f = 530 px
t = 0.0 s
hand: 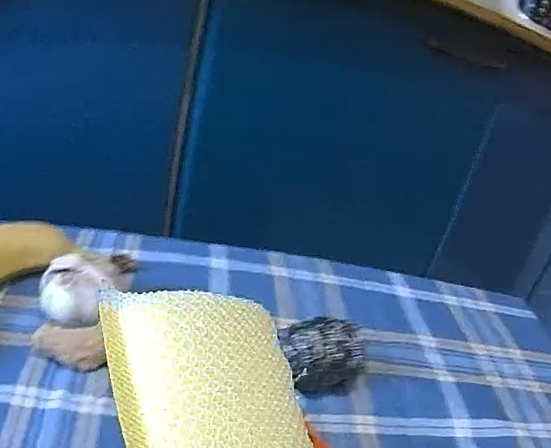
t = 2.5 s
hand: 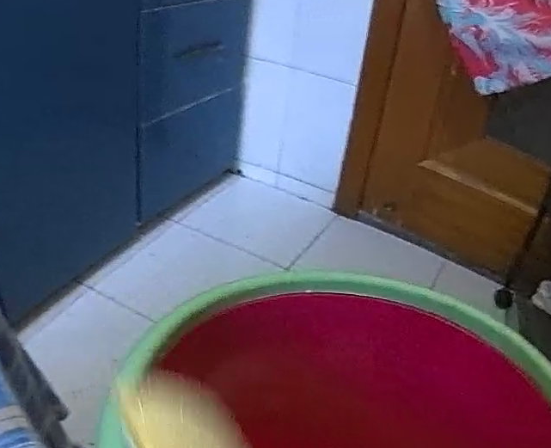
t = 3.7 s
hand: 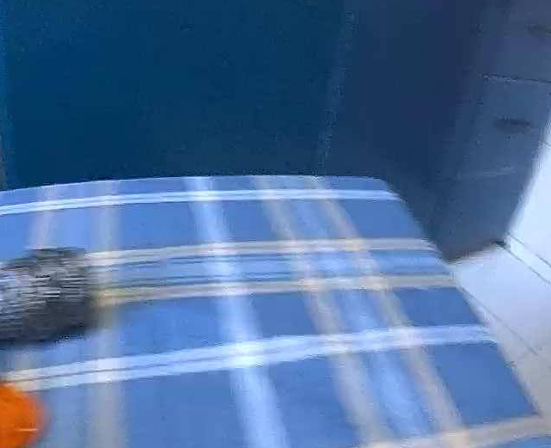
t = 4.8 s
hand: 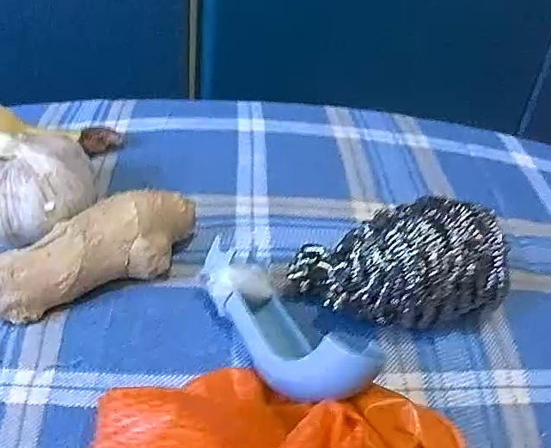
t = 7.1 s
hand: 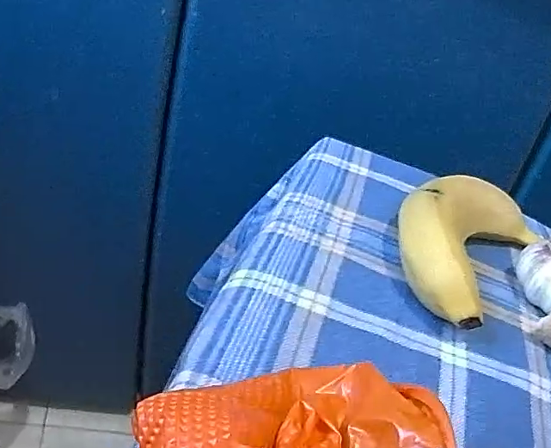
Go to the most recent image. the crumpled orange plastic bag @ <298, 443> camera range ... 3.9 inches
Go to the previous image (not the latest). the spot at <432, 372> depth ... 6.3 inches
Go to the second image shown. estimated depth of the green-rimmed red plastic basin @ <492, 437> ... 11.5 inches
